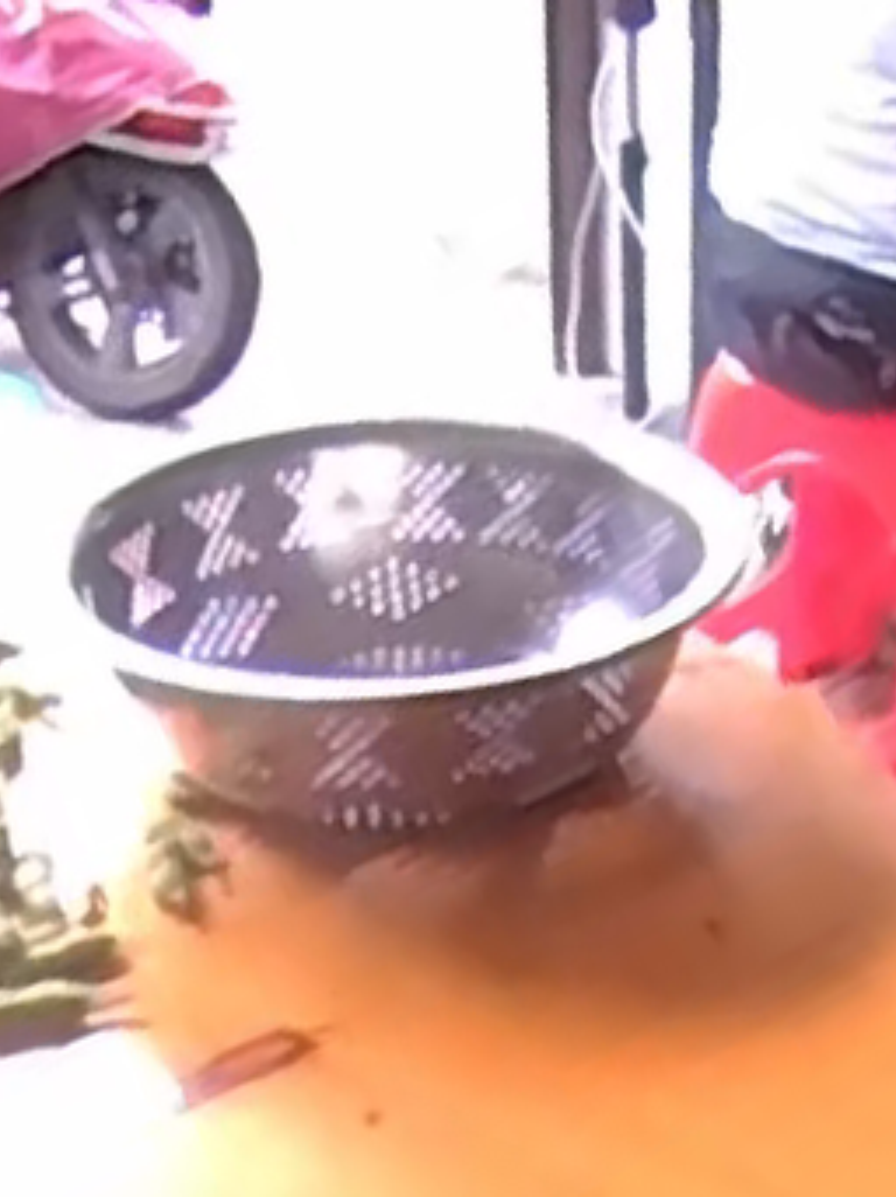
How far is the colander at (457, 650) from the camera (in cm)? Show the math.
Edges: (70, 551), (758, 547)
Physical span: about 24.6 cm
Span in the image = sqrt((758 - 70)^2 + (551 - 547)^2) = 688 px
Focal length: about 2180 px
Depth = focal length * physical span / span in the image = 2180 * 24.6 / 688 = 77.9 cm
